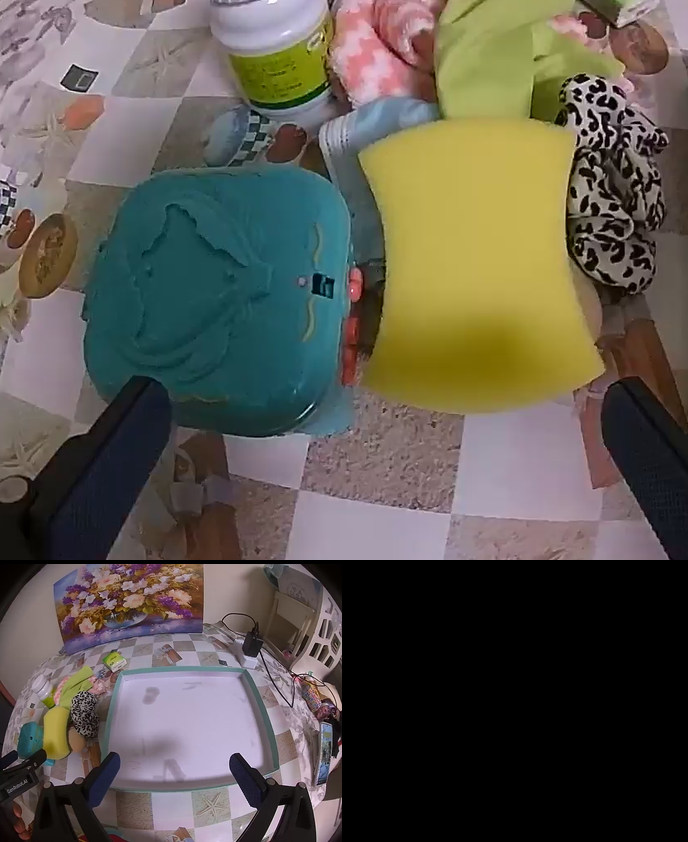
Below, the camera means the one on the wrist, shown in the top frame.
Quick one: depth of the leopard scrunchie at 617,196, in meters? 0.18 m
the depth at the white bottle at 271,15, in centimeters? 20 cm
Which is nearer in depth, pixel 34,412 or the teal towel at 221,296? the teal towel at 221,296
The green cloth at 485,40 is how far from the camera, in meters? 0.20 m
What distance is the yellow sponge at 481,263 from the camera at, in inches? 6 in
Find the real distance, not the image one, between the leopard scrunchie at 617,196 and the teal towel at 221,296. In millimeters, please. 155 mm
